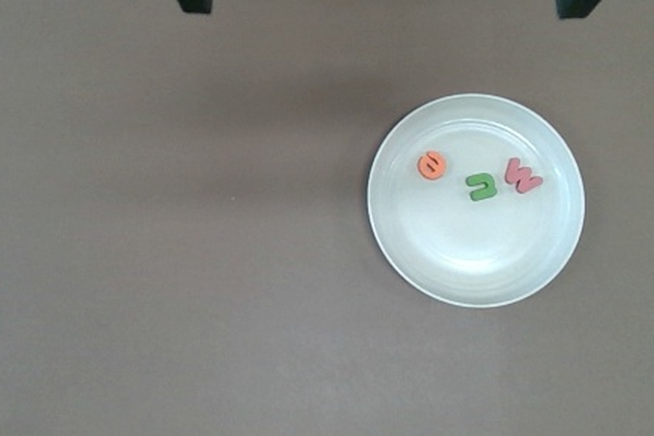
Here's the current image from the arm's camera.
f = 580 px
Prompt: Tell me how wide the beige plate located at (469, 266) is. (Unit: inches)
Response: 7.8 in.

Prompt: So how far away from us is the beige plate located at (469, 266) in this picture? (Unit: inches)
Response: 21.3 in.

